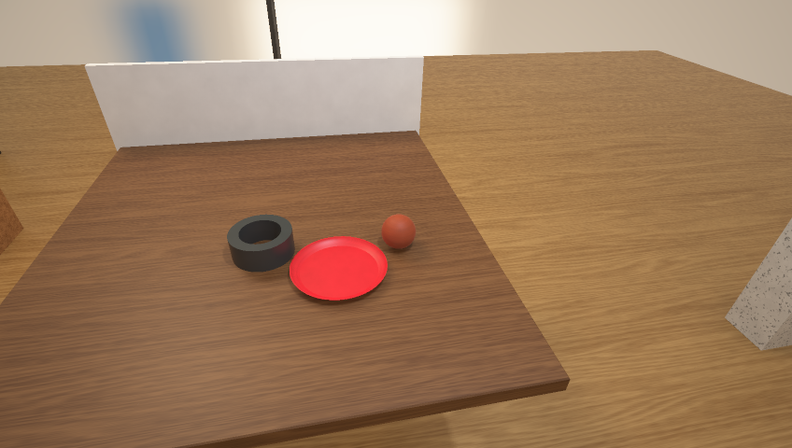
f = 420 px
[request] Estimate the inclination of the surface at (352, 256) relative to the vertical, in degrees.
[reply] 90
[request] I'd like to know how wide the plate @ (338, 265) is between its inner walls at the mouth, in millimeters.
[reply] 171
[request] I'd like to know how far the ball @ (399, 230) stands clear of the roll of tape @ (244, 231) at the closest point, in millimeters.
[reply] 166
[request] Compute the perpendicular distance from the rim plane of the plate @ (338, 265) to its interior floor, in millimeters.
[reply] 11
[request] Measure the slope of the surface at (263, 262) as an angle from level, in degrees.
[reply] 90
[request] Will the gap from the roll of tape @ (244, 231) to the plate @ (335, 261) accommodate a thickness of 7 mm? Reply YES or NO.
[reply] YES.
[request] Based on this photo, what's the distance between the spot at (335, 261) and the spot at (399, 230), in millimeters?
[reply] 131
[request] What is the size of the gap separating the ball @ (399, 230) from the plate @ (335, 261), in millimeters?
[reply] 17
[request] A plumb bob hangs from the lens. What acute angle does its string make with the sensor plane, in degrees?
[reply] 35
